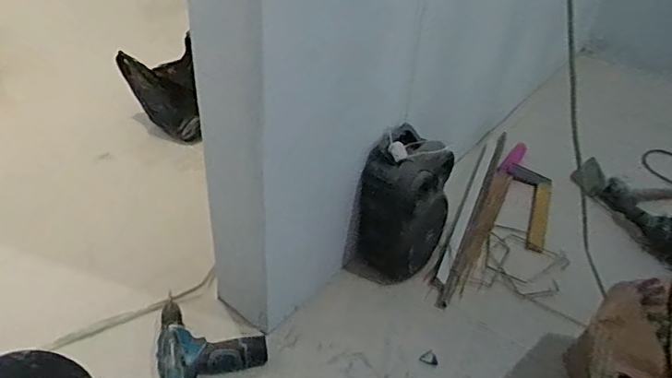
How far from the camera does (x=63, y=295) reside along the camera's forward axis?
105.9 centimetres

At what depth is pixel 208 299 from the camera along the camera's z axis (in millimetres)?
1063

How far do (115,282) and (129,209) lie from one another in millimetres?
323

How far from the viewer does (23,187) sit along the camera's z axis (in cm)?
139.1

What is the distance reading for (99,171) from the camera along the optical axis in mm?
1498

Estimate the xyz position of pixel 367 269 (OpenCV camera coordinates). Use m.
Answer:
(0.071, 0.180, 1.155)

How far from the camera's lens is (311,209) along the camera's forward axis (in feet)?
3.471

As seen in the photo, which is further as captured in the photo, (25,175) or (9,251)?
(25,175)

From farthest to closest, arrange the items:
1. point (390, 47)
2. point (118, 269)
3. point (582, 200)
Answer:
point (582, 200), point (118, 269), point (390, 47)

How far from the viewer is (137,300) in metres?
1.041

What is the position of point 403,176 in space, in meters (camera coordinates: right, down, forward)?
(0.129, -0.024, 0.986)

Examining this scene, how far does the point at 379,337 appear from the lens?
102.9cm

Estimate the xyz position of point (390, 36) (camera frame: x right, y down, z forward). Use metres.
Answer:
(0.100, -0.284, 0.964)

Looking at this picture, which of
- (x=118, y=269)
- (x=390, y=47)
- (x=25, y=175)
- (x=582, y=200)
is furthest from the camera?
(x=25, y=175)

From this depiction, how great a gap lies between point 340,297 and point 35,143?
1072 mm

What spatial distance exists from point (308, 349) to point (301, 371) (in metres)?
0.042

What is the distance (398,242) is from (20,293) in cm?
77.9

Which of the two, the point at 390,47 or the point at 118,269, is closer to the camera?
the point at 390,47

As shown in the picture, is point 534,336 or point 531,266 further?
point 531,266

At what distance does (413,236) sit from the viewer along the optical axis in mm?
1055

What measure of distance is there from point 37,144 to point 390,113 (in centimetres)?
113.0

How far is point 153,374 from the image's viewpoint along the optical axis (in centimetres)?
93.1

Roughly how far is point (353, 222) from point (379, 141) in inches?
6.91
